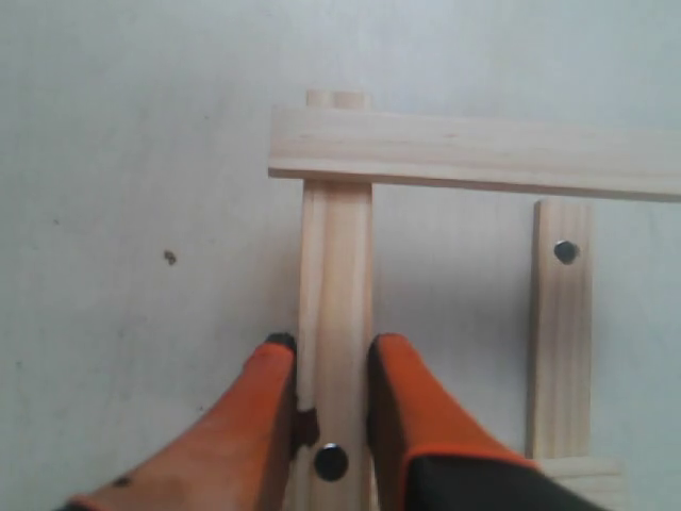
Looking through the camera, the held stick near column 337, row 266 is about 10.7 cm away.
The point at column 586, row 346 sits 17.7 cm from the camera.
A straight line from the holed stick near column 560, row 319 to the point at column 544, row 42 would be 10.3 cm long.
From the camera's viewpoint, the farther of the cross stick near column 468, row 154 and the holed stick near column 560, row 319 is the holed stick.
The distance between the lens and the point at column 346, row 230 is 10.9 cm.
